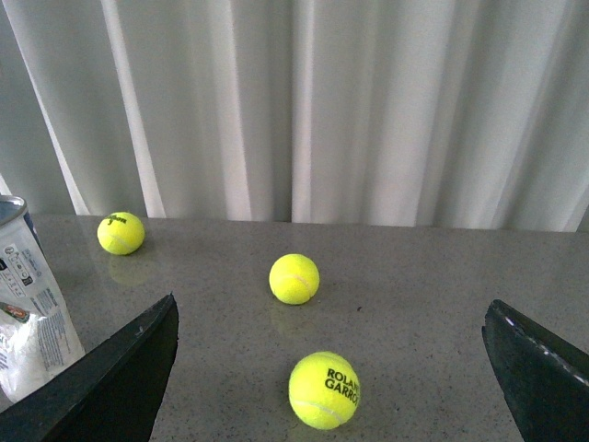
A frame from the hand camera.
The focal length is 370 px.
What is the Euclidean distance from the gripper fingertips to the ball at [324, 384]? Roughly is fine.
26 cm.
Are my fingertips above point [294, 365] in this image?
Yes.
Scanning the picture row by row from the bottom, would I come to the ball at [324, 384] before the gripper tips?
Yes.
